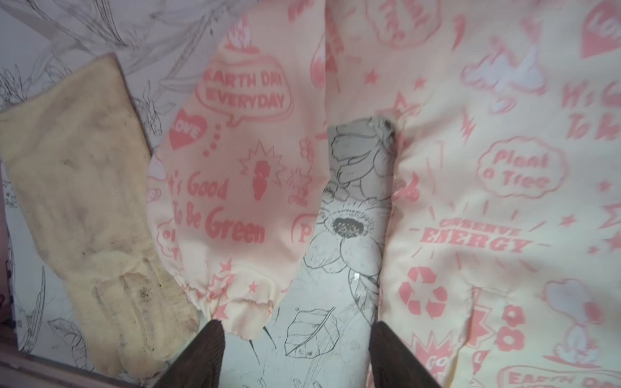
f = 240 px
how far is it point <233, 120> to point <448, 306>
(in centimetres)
18.2cm
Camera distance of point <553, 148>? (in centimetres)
15.8cm
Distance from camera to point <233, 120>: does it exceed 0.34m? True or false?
false
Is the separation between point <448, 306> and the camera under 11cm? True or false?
false
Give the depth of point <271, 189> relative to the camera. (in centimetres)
16.0cm
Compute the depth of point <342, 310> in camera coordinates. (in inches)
7.6in
